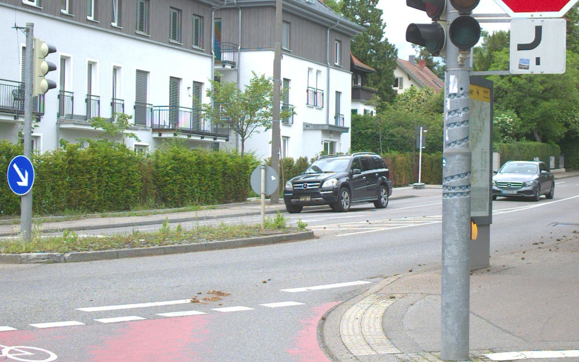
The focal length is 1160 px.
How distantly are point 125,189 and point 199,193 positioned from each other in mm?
3669

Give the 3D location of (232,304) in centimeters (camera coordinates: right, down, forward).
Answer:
(-62, 132, 1253)

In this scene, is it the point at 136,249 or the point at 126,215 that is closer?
the point at 136,249

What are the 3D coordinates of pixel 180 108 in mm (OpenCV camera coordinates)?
(-4789, -3147, 50689)

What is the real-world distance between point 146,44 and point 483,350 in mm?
39478

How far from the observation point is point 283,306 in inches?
494

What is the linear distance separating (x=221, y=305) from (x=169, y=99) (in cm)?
3746

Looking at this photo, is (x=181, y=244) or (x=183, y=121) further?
(x=183, y=121)

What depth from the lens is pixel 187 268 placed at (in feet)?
53.6

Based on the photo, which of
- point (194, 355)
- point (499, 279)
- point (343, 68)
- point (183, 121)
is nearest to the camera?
point (194, 355)

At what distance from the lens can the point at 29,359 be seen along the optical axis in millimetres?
9016

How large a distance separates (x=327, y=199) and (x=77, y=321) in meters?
24.5

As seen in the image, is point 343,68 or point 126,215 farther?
point 343,68

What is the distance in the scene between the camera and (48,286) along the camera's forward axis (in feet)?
45.5

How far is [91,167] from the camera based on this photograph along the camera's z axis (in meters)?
33.0

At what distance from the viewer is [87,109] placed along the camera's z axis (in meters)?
43.6

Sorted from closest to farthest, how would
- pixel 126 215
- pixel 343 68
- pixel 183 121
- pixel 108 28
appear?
pixel 126 215, pixel 108 28, pixel 183 121, pixel 343 68

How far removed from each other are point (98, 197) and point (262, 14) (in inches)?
1105

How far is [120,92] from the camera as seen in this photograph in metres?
45.9

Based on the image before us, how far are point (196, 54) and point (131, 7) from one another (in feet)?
18.2

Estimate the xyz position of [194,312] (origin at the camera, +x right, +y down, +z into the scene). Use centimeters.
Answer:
(-98, 134, 1181)

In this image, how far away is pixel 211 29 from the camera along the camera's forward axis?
53.3 metres

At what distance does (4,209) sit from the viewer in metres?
30.6
